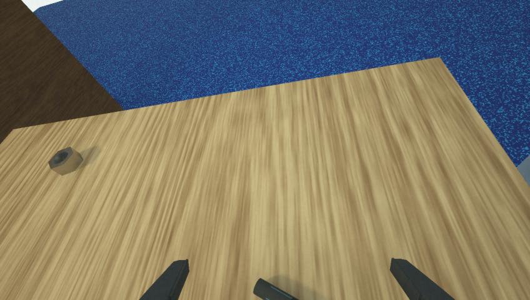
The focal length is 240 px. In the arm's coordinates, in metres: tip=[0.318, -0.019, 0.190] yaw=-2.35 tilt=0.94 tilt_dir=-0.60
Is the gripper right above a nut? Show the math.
Nut: at (68, 163)
Spot straight below the gripper: below the image
Offset right in the image ≈ -0.359 m
Offset up in the image ≈ 0.193 m
Image right, in the arm's axes = (cos(yaw), sin(yaw)) = (cos(-2.35), sin(-2.35)) = (-0.703, -0.711)
Image up, in the arm's axes = (-sin(yaw), cos(yaw)) = (0.711, -0.703)
Move = offset right × image right + offset up × image up = -0.359 × (-0.703, -0.711) + 0.193 × (0.711, -0.703) = (0.390, 0.120) m
Goal = tip + move = (0.318, -0.019) + (0.390, 0.120) = (0.708, 0.101) m
Distance to move = √(0.390² + 0.120²) = 0.408 m
Lined up (within 0.02 m)? 0.408 ≥ 0.02, so no
